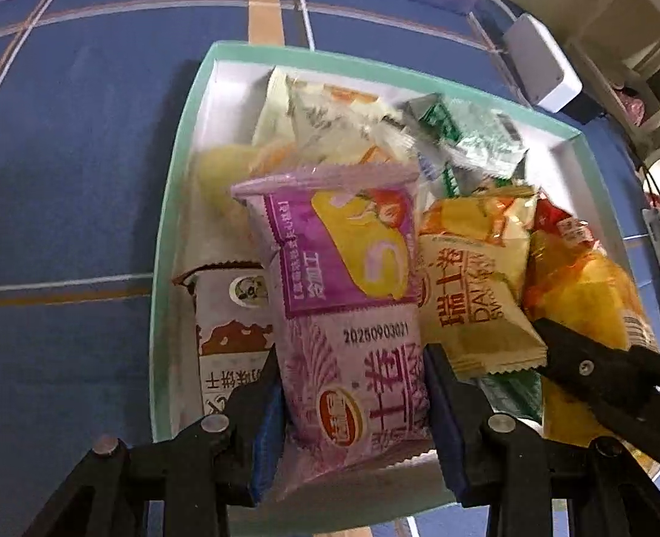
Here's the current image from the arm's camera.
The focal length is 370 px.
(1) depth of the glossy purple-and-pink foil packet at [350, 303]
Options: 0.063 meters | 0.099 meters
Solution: 0.099 meters
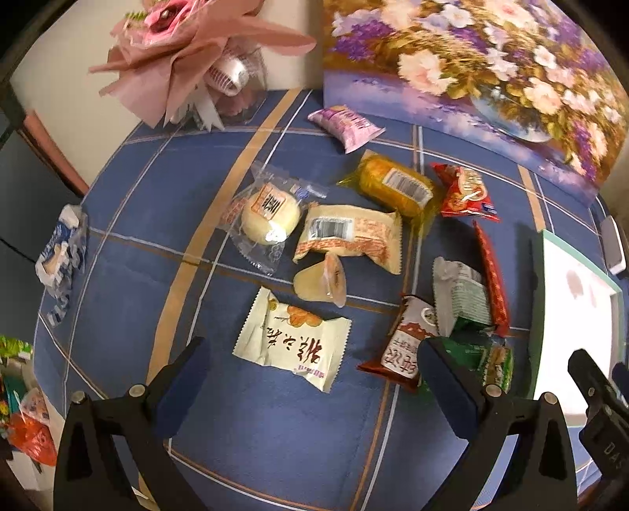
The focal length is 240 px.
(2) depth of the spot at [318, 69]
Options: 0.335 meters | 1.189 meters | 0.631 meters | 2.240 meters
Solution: 0.335 meters
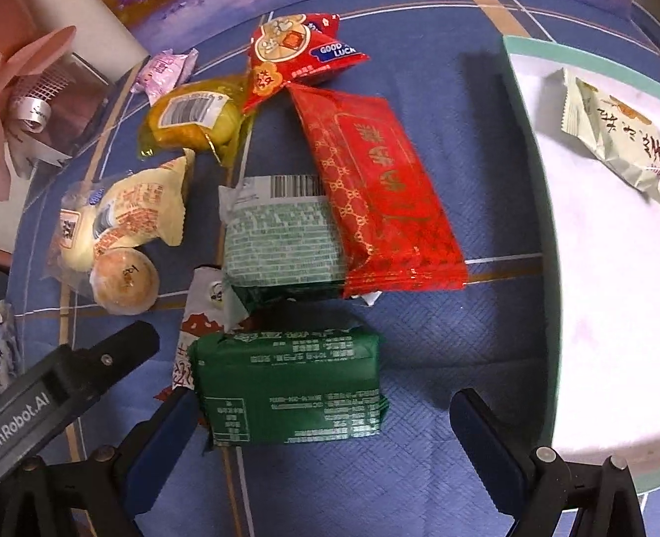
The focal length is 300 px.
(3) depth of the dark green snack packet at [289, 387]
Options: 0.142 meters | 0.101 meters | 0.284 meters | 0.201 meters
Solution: 0.101 meters
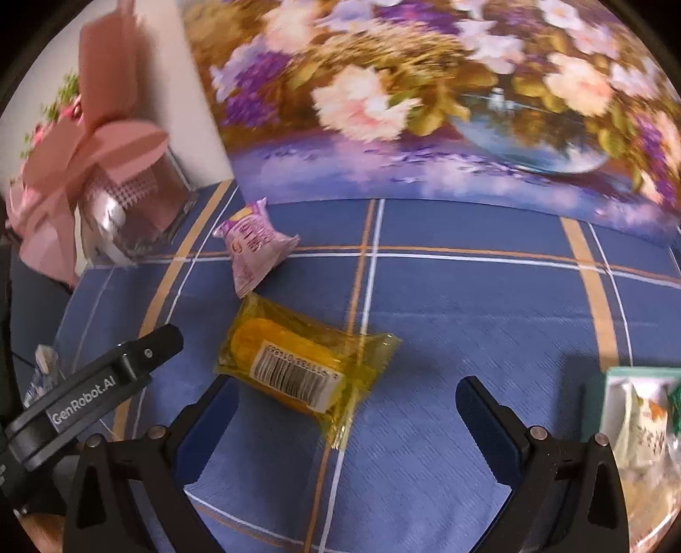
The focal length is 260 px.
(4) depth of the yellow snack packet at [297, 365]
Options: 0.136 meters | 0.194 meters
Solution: 0.136 meters
